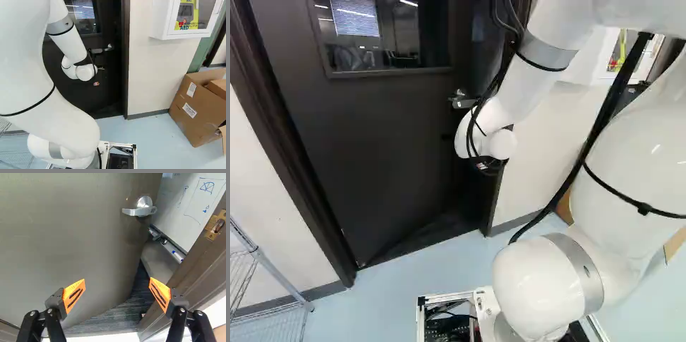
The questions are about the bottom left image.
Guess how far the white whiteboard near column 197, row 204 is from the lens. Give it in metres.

0.526 metres

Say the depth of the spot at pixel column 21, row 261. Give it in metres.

0.307 metres

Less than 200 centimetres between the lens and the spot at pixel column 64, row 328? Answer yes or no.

yes

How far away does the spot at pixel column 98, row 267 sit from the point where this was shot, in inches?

19.4 inches

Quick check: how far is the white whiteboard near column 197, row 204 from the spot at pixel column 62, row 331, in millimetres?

853 millimetres

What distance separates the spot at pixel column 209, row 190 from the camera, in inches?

17.6 inches

